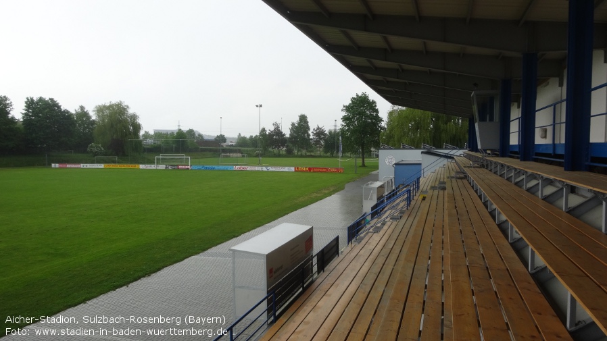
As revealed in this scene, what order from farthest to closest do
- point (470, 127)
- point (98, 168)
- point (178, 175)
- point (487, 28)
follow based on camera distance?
point (98, 168) > point (178, 175) > point (470, 127) > point (487, 28)

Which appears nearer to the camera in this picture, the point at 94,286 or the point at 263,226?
the point at 94,286

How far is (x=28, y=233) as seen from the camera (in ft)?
50.5

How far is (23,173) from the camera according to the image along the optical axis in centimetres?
5069

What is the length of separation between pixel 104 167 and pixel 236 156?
73.6ft

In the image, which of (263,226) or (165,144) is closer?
(263,226)

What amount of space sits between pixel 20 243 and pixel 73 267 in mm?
4552

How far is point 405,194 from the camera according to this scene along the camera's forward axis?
14.3 metres

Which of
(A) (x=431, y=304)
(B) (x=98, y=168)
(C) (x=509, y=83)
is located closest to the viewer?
(A) (x=431, y=304)

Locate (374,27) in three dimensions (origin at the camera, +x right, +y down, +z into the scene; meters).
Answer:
(1.90, -3.85, 10.14)

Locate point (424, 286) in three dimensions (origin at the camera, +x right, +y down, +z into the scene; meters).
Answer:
(1.59, 1.52, 4.94)

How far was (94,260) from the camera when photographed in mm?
11773

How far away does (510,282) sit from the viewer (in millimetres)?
4488

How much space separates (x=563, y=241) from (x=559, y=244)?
139 mm

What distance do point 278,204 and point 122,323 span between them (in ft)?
53.9

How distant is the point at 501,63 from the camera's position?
12320mm

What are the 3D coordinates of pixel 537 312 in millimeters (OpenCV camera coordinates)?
(2256, 1371, 3645)

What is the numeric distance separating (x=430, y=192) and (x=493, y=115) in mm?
6859

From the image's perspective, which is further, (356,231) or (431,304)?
(356,231)

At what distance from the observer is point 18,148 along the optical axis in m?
69.9

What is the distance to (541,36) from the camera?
29.3 feet

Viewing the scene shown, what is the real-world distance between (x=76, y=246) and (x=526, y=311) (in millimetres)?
14232

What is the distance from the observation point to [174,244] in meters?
13.8
